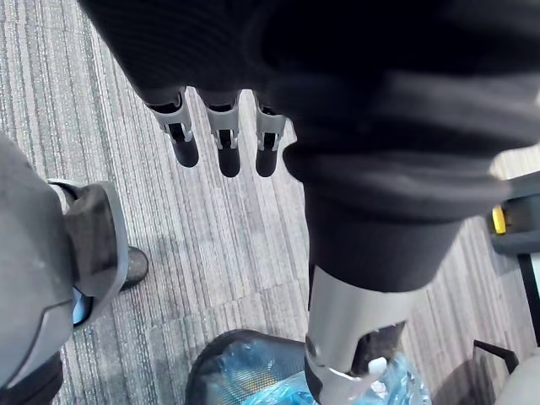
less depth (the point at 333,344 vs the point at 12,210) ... point at 333,344
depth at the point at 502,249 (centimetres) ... 105
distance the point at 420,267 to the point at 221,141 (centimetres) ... 13
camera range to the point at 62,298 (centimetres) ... 12
